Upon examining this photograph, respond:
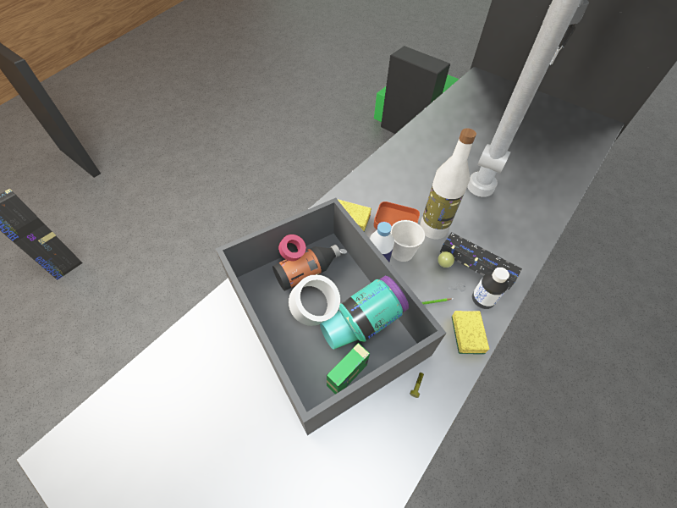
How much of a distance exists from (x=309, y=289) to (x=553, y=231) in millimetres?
673

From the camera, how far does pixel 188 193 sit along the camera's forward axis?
225.4cm

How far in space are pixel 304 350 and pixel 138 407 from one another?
13.14 inches

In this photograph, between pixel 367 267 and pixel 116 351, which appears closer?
pixel 367 267

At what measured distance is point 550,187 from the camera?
1084mm

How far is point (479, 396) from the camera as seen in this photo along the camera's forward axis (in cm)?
159.1

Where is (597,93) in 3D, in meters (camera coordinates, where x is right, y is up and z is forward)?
(0.898, 0.557, 1.272)

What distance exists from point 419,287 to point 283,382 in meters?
0.406

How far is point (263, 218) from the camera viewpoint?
214.9 centimetres

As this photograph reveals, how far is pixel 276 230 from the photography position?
0.828 metres

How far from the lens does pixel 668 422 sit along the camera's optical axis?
1545 mm

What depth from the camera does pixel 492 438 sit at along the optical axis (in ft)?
4.911

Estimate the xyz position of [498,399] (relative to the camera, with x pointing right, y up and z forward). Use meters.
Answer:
(0.694, -0.628, 1.586)

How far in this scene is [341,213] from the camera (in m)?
0.857

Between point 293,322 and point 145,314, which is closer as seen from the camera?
point 293,322

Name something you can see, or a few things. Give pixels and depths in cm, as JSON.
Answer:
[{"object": "sponge", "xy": [470, 332], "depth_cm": 78.1}, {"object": "jar", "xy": [374, 307], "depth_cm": 65.9}, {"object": "ball", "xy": [446, 259], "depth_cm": 88.2}]

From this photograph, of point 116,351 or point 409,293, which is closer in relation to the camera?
point 409,293

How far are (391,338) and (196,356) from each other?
414mm
